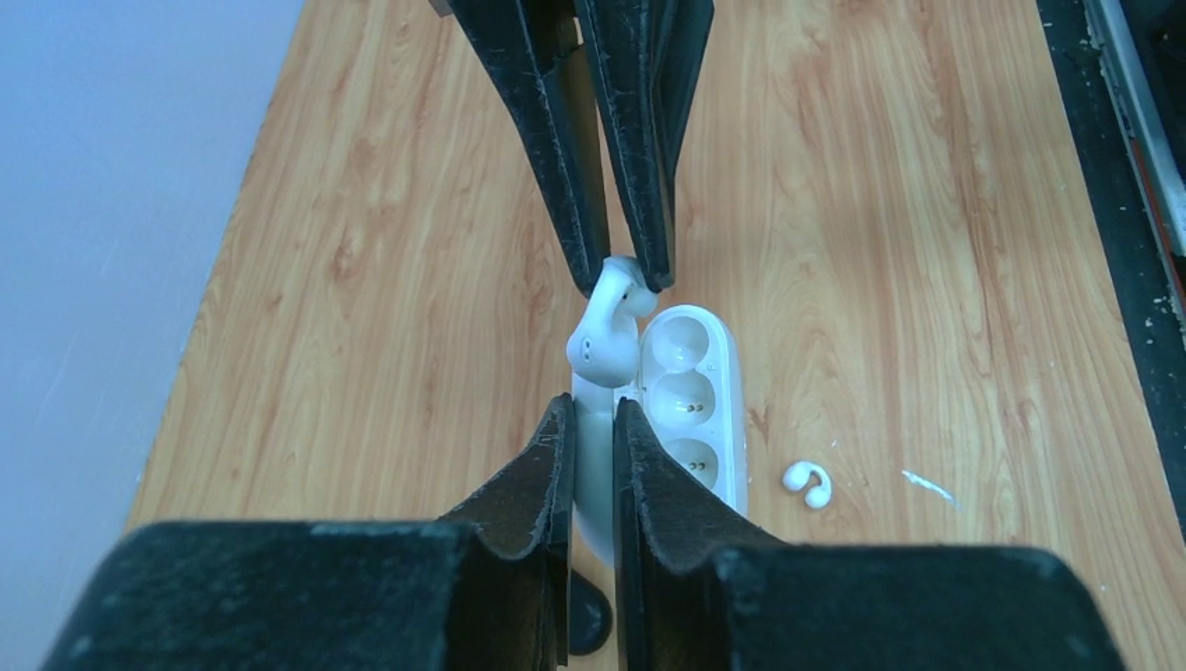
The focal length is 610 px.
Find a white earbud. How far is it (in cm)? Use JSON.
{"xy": [796, 475], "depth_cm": 35.3}
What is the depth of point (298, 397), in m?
0.49
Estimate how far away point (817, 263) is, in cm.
40.6
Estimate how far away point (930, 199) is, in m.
0.40
